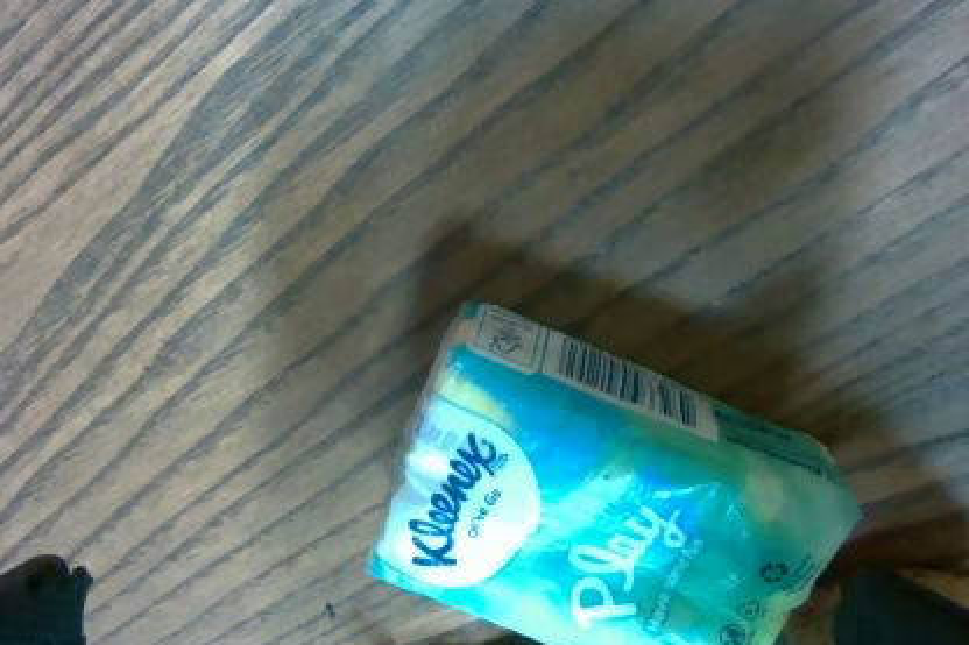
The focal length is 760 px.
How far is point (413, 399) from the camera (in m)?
0.16
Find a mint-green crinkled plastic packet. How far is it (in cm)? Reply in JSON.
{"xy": [616, 515], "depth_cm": 12.7}
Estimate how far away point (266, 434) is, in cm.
16.6
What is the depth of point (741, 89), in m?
0.12
